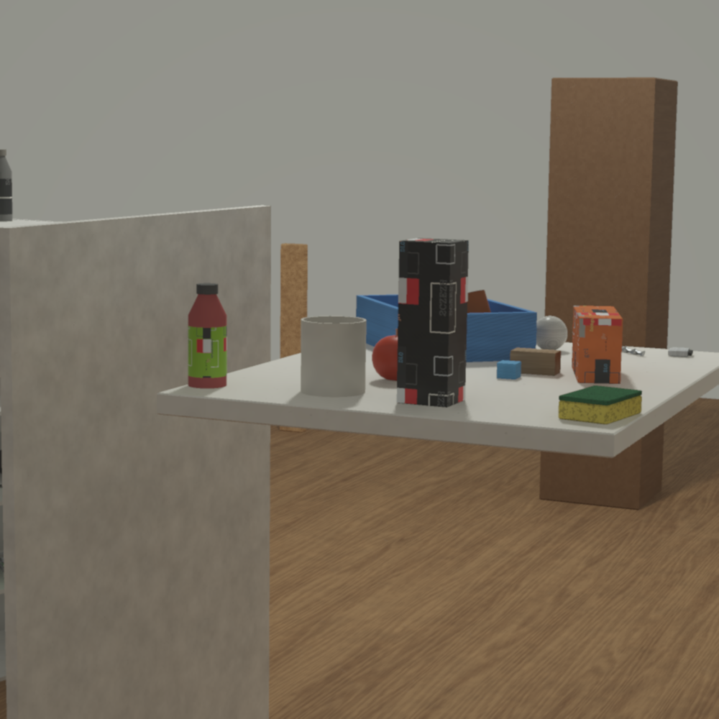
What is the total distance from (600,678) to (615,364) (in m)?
1.27

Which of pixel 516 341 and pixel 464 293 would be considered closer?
pixel 464 293

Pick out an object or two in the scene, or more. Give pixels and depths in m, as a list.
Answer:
- sponge (600,404): 1.960 m
- block (538,361): 2.351 m

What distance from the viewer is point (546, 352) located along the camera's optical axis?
234.6cm

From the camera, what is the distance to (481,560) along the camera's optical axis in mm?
4253

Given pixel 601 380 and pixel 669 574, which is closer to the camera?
pixel 601 380

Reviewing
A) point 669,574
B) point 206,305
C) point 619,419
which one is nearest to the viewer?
point 619,419

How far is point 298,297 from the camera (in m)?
5.93

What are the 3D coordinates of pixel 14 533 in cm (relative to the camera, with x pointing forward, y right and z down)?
(226.7, -48.8, 24.6)

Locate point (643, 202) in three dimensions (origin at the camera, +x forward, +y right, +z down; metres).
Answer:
(4.711, 0.836, -0.462)

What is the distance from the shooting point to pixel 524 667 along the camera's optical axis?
11.184 ft

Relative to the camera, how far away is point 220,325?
2.19 metres

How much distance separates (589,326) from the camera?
2.27 meters

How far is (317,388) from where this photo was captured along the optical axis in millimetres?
2140

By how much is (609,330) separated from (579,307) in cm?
14.1

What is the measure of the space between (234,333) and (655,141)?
2250 millimetres

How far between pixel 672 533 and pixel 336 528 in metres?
0.96

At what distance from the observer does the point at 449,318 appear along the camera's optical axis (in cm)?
205.0
